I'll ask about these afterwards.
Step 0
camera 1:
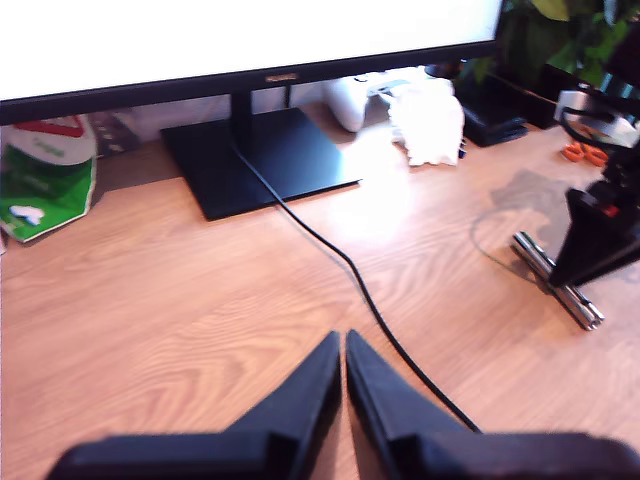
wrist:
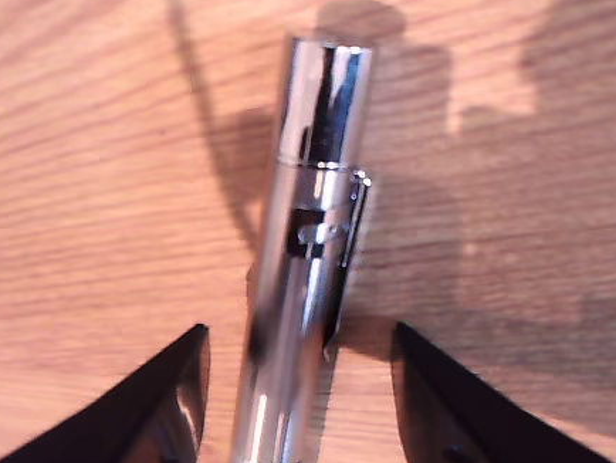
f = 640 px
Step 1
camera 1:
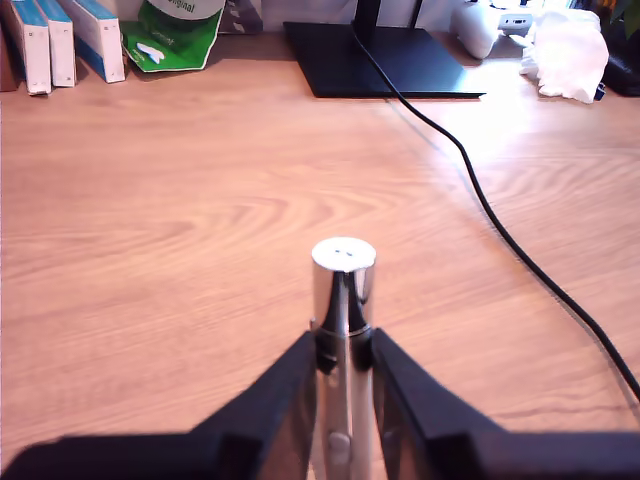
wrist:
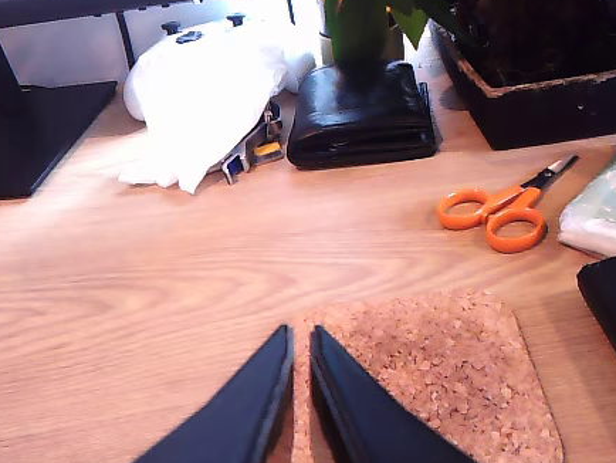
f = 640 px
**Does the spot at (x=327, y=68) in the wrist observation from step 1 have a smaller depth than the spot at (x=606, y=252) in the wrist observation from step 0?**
nope

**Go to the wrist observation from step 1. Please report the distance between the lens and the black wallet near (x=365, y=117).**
0.409 m

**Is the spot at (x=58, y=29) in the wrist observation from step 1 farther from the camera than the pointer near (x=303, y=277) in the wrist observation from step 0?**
yep

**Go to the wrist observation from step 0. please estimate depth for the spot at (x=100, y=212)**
0.155 m

